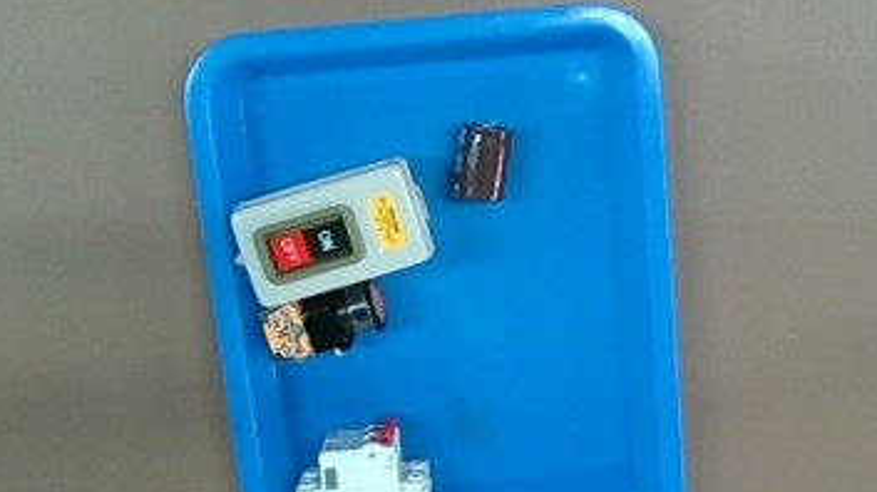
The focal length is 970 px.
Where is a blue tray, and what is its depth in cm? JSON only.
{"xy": [522, 356], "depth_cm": 59.4}
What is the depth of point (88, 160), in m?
0.559
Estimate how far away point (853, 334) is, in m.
0.604
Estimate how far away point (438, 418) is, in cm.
59.9
